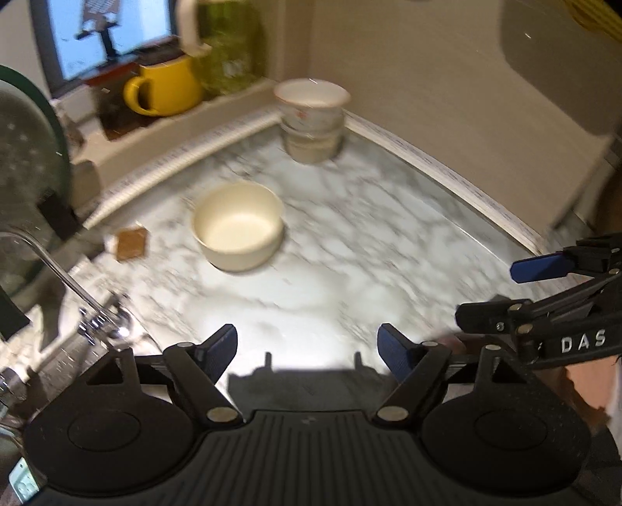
| far object the surface at [325, 484] vs the surface at [82, 109] | surface at [82, 109] |
| far object the surface at [303, 96] vs the surface at [278, 160] | surface at [278, 160] |
| the surface at [443, 57] to the surface at [357, 15] straight line (centimetres) | 15.4 |
| true distance the surface at [303, 96] to the surface at [82, 109] (centimetres) | 35.0 |
| camera-to-surface at [443, 57] distance (centimetres) | 29.3 |
| range to the surface at [414, 238] (centimetres) | 40.6 |
| the surface at [357, 15] observed depth (centimetres) | 33.2 |
